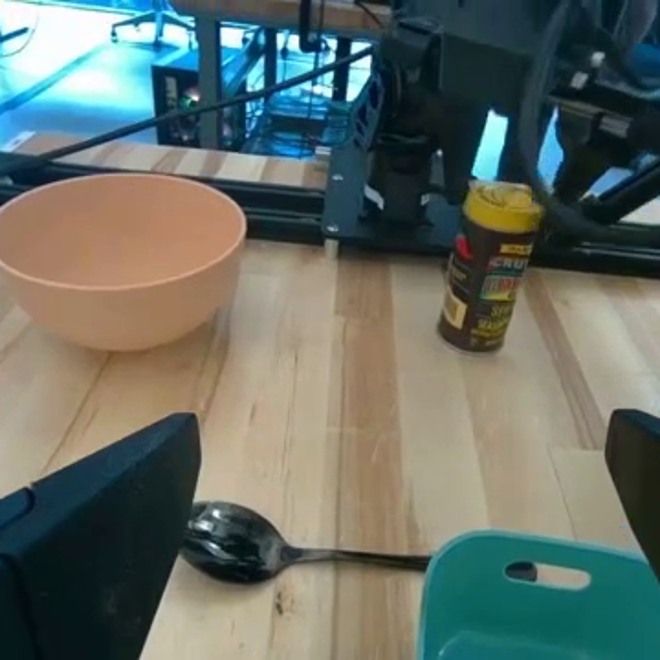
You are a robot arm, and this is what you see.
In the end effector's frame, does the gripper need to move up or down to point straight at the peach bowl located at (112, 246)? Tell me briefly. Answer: It's down.
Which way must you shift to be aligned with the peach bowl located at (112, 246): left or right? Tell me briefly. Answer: The peach bowl? left.
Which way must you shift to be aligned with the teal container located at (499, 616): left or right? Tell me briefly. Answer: The teal container located at (499, 616)? right.
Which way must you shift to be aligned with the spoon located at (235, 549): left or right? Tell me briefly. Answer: The spoon located at (235, 549)? left.
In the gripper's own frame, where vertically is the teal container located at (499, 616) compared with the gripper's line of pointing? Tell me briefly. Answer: 13.6 cm down in the wrist view.
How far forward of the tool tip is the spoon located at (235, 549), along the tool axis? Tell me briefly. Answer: 11.5 cm ahead.
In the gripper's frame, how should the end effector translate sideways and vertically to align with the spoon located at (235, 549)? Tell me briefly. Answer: Move 6.5 cm left and 12.0 cm down.
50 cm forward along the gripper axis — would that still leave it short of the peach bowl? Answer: no
